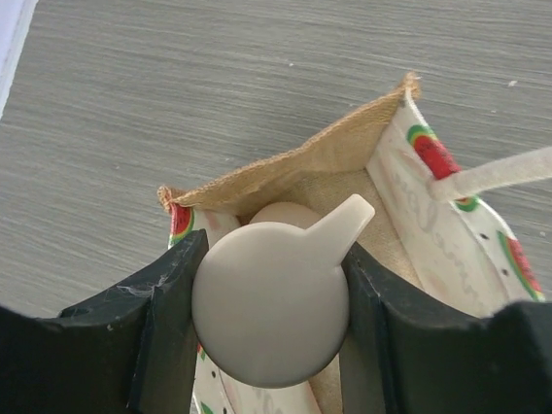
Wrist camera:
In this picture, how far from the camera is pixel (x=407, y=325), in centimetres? 6.2 centimetres
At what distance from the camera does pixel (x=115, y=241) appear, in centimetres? 34.8 centimetres
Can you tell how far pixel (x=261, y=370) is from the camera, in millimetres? 109 millimetres
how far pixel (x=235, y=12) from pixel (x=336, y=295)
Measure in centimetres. 32.4 centimetres
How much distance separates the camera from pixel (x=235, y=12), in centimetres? 35.1 centimetres
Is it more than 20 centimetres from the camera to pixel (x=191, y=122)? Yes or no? Yes
